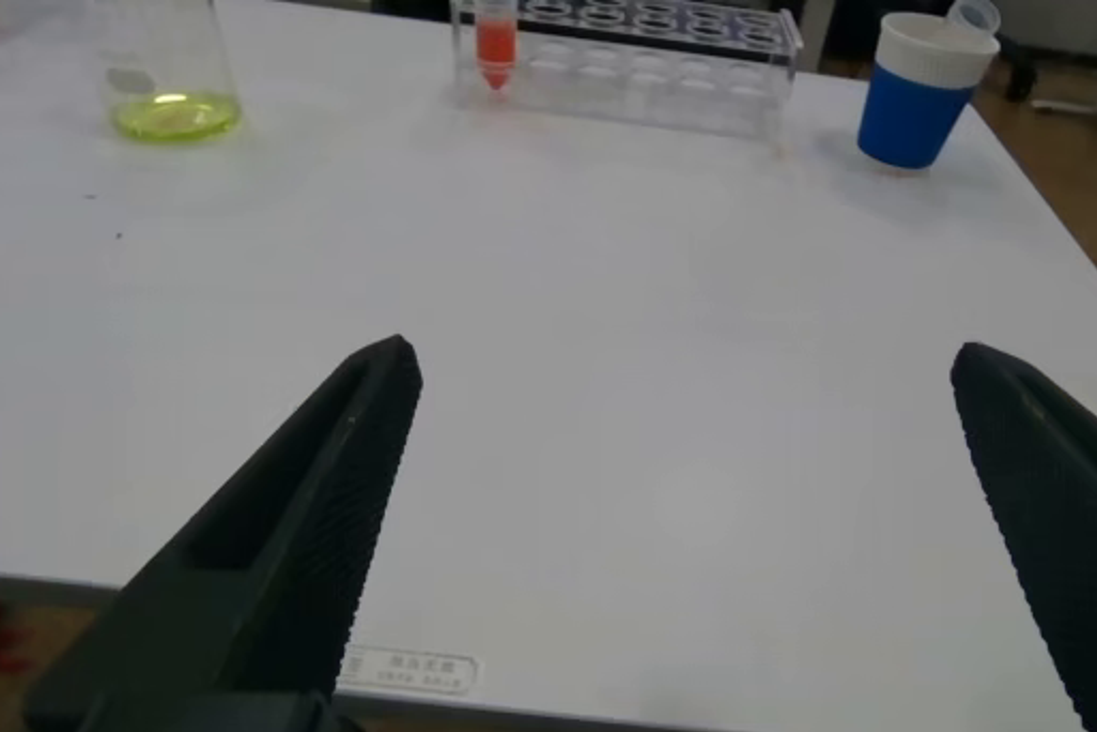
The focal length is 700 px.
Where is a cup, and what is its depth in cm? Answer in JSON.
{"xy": [935, 52], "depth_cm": 43.8}
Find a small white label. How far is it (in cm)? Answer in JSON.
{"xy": [422, 673], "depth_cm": 21.8}
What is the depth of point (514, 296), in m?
0.36
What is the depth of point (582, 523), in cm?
26.5
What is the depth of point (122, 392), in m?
0.28
